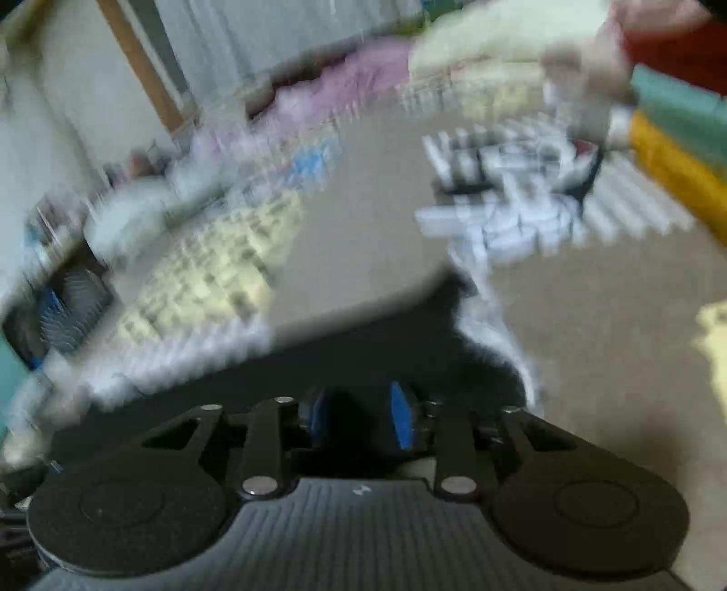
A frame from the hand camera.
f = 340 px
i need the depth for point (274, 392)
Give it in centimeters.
Approximately 18.7 cm.
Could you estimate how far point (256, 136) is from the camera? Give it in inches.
Approximately 42.4 in.
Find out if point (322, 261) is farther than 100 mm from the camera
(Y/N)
Y.
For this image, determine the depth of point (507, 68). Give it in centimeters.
Approximately 55.7 cm.
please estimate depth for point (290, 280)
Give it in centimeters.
Approximately 28.9 cm.
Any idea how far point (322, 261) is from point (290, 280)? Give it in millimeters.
Approximately 32 mm.
